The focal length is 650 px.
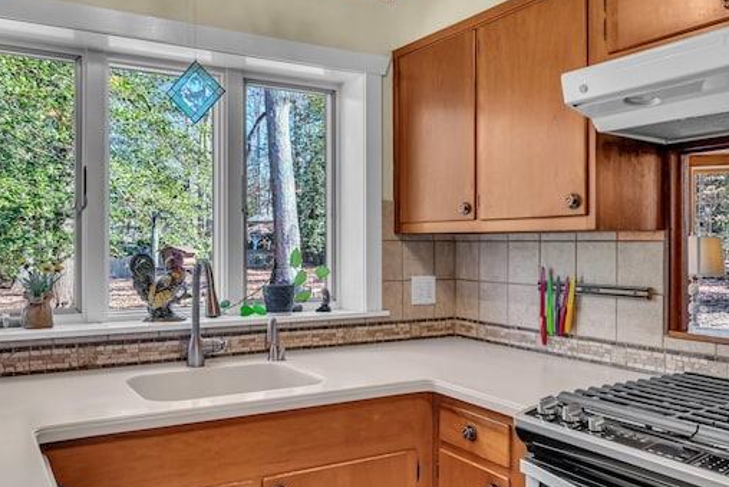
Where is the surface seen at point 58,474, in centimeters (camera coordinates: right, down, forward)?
(-71, 54, 148)

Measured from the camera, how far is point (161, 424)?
1.59 meters

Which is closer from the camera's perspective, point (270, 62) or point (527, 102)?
point (527, 102)

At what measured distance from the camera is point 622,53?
183 centimetres

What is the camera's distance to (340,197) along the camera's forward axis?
2.80m

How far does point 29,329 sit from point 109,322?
11.2 inches

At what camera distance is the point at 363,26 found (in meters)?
2.68

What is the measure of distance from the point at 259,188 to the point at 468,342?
1068mm

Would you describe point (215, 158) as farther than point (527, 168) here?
Yes

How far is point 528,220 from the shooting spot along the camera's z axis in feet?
6.90

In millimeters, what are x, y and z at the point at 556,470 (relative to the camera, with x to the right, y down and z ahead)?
(439, 521, 1510)

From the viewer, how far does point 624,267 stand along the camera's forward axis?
216 cm

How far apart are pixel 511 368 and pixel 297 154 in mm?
1240

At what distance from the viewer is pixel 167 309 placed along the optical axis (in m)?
2.31

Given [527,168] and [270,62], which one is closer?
[527,168]

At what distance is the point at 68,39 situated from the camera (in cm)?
217

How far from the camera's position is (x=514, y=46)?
216cm

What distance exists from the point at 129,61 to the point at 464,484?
6.04 feet

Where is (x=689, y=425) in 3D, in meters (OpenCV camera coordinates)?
(0.67, 0.38, 1.38)

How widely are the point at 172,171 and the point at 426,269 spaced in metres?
1.13

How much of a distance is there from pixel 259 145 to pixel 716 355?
5.81 feet
